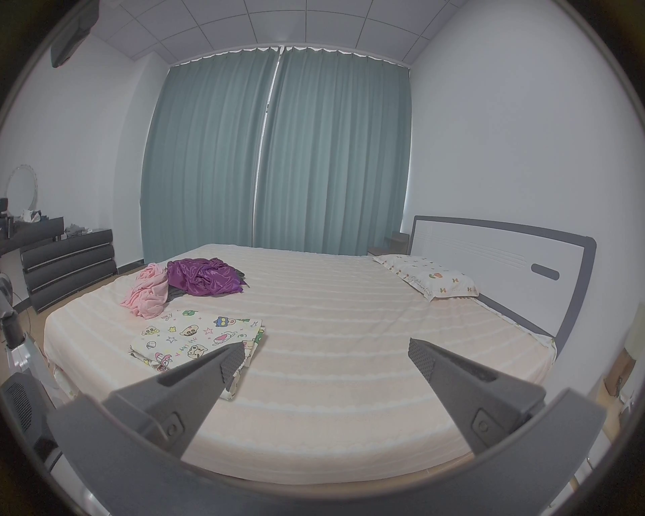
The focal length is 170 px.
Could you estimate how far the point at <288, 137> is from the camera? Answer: 155.7 centimeters.
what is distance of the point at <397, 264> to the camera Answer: 115.8 centimeters.
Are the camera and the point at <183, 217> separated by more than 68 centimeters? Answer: Yes.
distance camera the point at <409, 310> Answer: 64.9 centimeters.
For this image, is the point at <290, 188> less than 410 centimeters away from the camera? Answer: Yes.
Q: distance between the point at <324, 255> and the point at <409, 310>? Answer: 96.8 centimeters.
